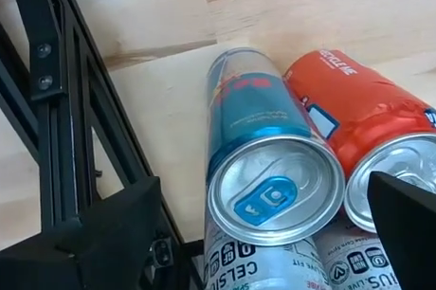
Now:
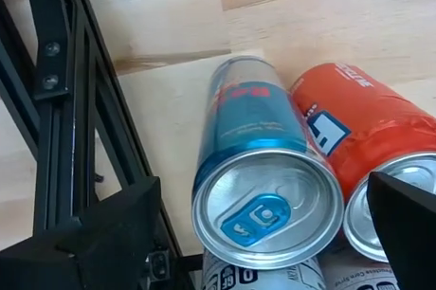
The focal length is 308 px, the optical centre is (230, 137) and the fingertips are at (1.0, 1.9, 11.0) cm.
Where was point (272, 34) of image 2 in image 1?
[256, 22]
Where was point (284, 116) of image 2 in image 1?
[285, 104]
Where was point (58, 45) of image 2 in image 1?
[49, 46]
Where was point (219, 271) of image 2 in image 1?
[220, 248]
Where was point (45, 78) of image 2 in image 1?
[40, 78]
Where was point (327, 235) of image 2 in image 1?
[330, 211]
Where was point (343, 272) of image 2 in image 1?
[335, 241]
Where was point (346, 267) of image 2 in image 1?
[338, 237]
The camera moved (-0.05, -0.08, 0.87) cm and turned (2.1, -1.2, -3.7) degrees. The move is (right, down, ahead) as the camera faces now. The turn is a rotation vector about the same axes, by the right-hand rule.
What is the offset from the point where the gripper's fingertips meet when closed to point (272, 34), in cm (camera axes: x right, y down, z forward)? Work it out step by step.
Same point in image 1: (256, 22)
Lens distortion: small
With the camera's turn undone = (256, 22) rotated by (-2.1, 1.2, 3.7) degrees = (269, 37)
Disparity in x = 269 − 272 = -3 px, too small to triangulate
Depth ≈ 21.1 cm
Right of the camera = (x − centre x) × depth ÷ focal length = (272 − 230) × 21.1 ÷ 308 = 2.9 cm
Down from the camera = (y − centre y) × depth ÷ focal length = (34 − 137) × 21.1 ÷ 308 = -7.1 cm
From the fingertips = (right, down, depth) − fingertips = (2.9, -7.1, 21.1) − (1.0, 1.9, 11.0) = (1.9, -9.0, 10.1) cm
Would the fingertips close on that exact spot? no
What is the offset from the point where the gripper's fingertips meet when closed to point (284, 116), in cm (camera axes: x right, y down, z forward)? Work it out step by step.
Same point in image 1: (285, 104)
Lens distortion: small
With the camera's turn undone = (285, 104) rotated by (-2.1, 1.2, 3.7) degrees = (293, 119)
Disparity in x = 293 − 284 = 9 px, too small to triangulate
Depth ≈ 13.0 cm
Right of the camera = (x − centre x) × depth ÷ focal length = (284 − 230) × 13.0 ÷ 308 = 2.3 cm
Down from the camera = (y − centre y) × depth ÷ focal length = (116 − 137) × 13.0 ÷ 308 = -0.9 cm
From the fingertips = (right, down, depth) − fingertips = (2.3, -0.9, 13.0) − (1.0, 1.9, 11.0) = (1.3, -2.8, 2.0) cm
Would the fingertips close on that exact spot? no
